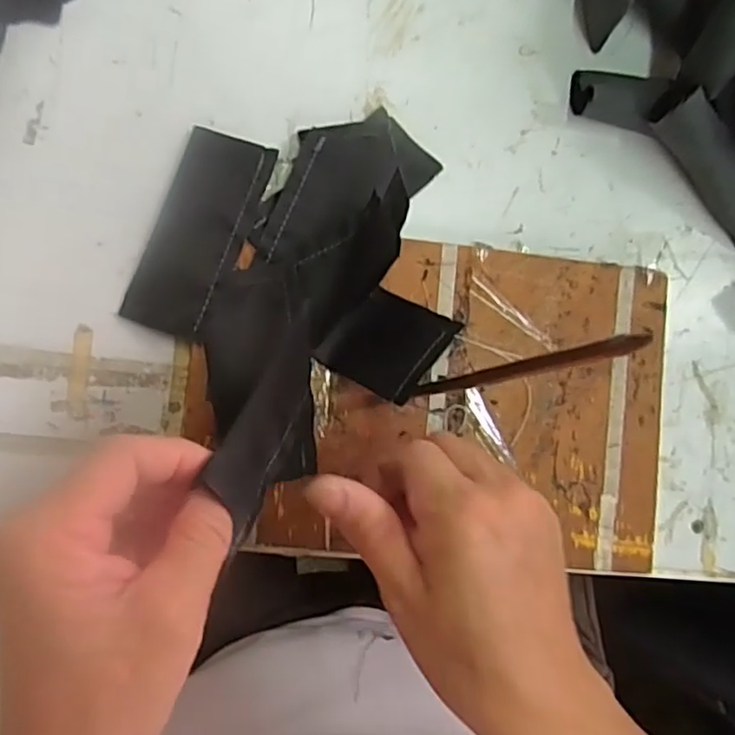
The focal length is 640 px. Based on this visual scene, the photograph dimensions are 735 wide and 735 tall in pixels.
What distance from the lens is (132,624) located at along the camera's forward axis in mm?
178

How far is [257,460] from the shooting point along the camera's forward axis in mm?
246

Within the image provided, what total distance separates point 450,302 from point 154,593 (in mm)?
238

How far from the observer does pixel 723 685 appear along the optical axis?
77.2 centimetres

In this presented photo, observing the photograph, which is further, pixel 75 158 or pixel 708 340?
pixel 708 340

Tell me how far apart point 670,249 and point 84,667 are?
1.259ft

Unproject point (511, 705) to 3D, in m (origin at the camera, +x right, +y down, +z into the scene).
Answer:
(0.046, 0.109, 0.212)

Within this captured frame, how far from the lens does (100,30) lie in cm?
35.3

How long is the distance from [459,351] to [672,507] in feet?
0.527

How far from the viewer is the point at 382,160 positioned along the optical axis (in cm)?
35.9

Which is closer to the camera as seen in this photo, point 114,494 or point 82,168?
point 114,494

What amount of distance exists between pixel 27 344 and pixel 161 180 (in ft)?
0.386

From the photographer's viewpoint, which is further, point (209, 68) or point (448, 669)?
point (209, 68)

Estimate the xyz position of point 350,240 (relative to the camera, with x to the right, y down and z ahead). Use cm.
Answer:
(-1.0, -7.0, 34.6)

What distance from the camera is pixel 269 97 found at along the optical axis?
36.9 centimetres

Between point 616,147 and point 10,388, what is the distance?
1.249 feet

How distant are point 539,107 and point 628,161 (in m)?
0.064

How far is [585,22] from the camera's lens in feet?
1.299

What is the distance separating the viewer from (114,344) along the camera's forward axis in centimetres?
34.5

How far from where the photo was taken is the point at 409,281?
1.191 ft

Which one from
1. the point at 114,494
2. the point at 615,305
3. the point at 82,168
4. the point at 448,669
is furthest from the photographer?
the point at 615,305

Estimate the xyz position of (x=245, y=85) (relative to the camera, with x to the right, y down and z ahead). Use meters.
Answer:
(-0.072, -0.167, 0.367)

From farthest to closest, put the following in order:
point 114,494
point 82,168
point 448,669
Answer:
point 82,168, point 448,669, point 114,494
